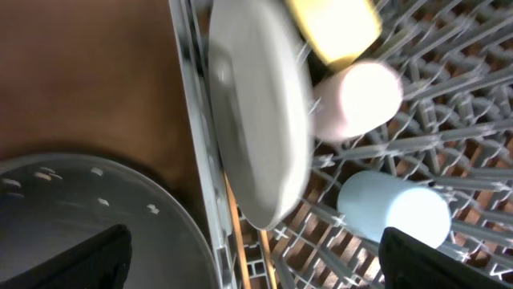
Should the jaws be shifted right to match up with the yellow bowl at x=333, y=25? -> Yes
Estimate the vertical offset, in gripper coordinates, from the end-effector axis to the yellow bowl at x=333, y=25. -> Up 7.1 centimeters
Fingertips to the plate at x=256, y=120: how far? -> 9.1 centimeters
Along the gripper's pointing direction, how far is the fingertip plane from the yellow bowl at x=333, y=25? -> 17.4 centimeters
